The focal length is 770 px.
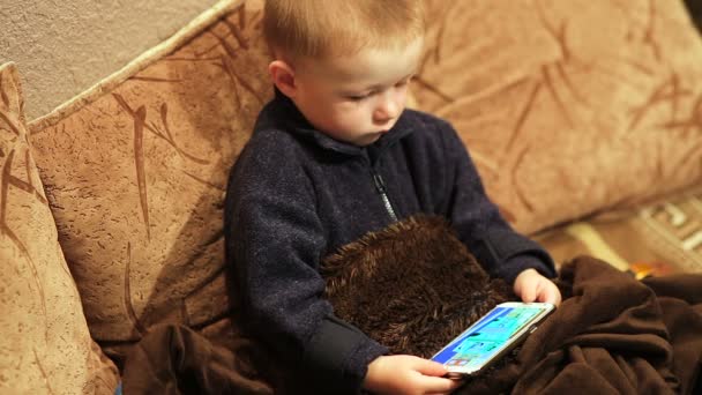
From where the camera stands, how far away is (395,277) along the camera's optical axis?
1.12 meters

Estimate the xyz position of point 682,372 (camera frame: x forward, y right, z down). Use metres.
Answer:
(1.06, 0.46, 0.24)

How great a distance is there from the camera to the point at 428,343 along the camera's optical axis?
43.1 inches

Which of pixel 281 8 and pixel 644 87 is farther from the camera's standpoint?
pixel 644 87

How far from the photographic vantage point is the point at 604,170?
1.51m

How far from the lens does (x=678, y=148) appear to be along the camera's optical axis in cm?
157

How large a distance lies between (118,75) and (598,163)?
0.91m

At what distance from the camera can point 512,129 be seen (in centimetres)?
147

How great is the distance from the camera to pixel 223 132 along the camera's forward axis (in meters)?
1.19

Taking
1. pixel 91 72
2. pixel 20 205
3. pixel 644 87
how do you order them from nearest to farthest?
1. pixel 20 205
2. pixel 91 72
3. pixel 644 87

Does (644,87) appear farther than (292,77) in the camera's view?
Yes

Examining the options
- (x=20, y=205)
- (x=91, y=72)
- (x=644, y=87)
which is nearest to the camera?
(x=20, y=205)

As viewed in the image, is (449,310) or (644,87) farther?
(644,87)

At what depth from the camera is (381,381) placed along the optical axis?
1.02 m

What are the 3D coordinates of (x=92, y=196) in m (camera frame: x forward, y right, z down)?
(1.08, -0.36, 0.00)

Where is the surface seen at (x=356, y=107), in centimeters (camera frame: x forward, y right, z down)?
(106, 1, -12)

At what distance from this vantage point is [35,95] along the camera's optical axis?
1.09 meters

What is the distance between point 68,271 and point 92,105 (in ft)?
0.78

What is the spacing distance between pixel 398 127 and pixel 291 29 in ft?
0.82

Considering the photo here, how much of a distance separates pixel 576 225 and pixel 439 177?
430mm

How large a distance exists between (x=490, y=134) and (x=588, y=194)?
0.23 metres

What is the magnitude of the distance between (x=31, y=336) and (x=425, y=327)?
1.71 ft

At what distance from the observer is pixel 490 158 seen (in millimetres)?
1447
